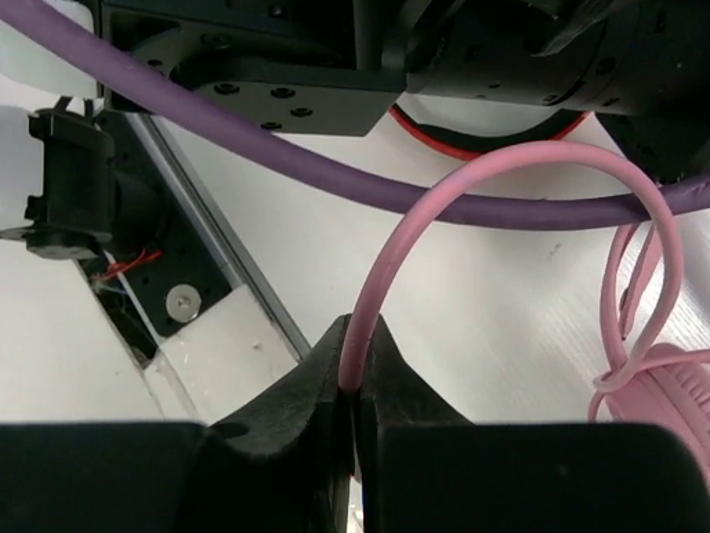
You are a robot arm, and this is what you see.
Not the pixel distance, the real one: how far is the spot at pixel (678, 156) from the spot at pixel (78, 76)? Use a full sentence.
As the crow flies, the spot at pixel (678, 156) to the spot at pixel (78, 76) is 195 millimeters.
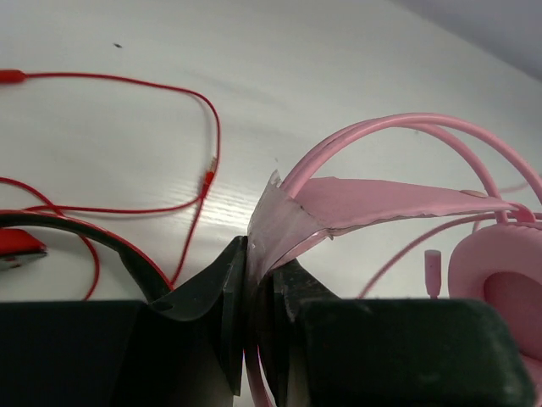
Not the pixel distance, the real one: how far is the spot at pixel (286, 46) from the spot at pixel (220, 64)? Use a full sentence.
As the crow flies, the spot at pixel (286, 46) to the spot at pixel (220, 64) is 87 millimeters.
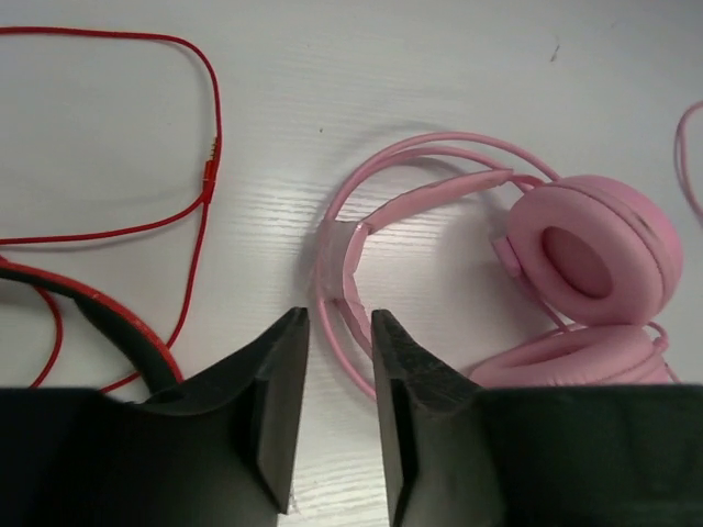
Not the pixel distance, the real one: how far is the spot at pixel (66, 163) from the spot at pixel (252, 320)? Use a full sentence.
As the crow flies, the spot at pixel (66, 163) to the spot at pixel (252, 320) is 132 millimeters.
